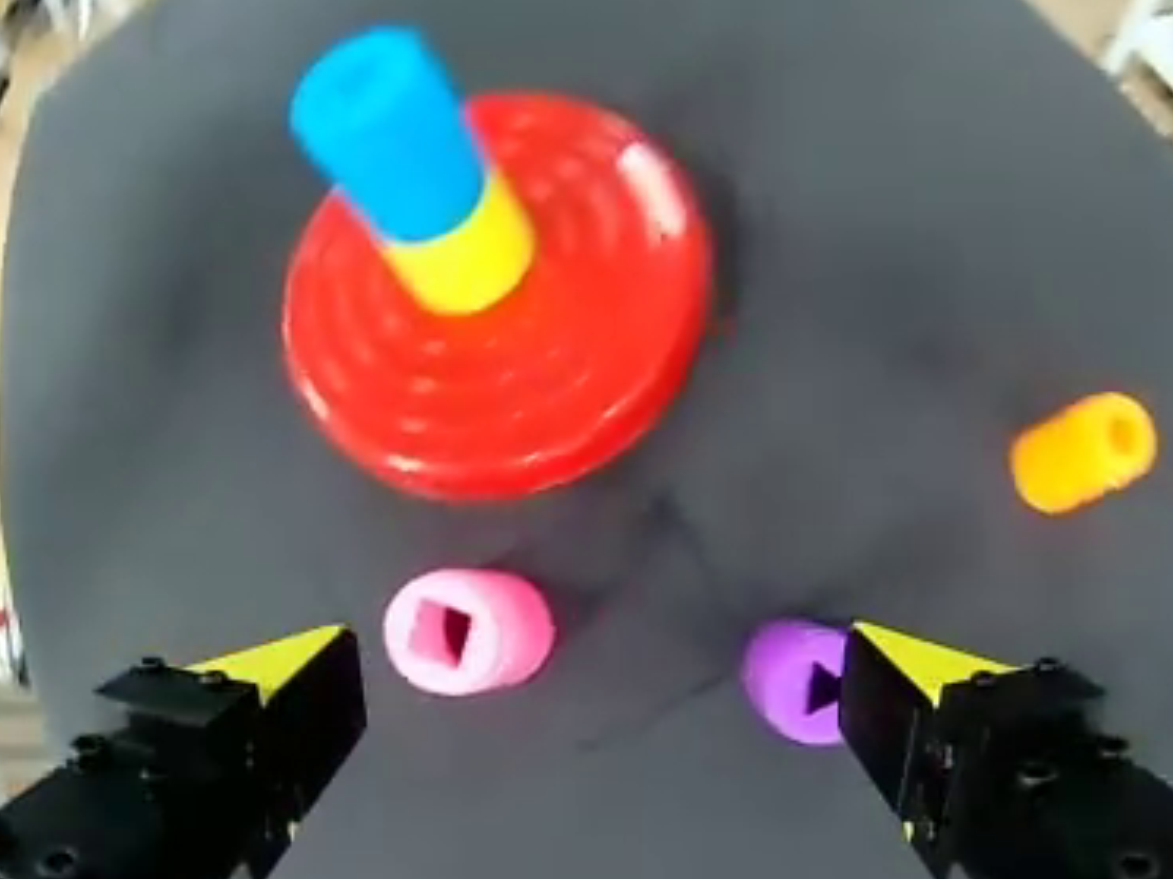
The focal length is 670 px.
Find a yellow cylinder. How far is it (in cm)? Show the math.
Position in the image: (466, 267)
Edges: (413, 289), (523, 214)
Size in pixels = √((523 − 413)² + (289 − 214)²) = 133 px
Actual size ≈ 4.4 cm
Distance = focal length × actual size ÷ size in pixels = 670 × 4.4 ÷ 133 = 22.2 cm
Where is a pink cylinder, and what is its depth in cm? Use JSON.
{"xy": [504, 627], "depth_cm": 17.2}
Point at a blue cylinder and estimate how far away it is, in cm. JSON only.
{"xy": [377, 115], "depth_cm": 14.3}
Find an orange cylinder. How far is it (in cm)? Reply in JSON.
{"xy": [1086, 453], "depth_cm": 17.1}
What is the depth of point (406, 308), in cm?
23.5
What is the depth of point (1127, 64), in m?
1.116
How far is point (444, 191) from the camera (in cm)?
17.5
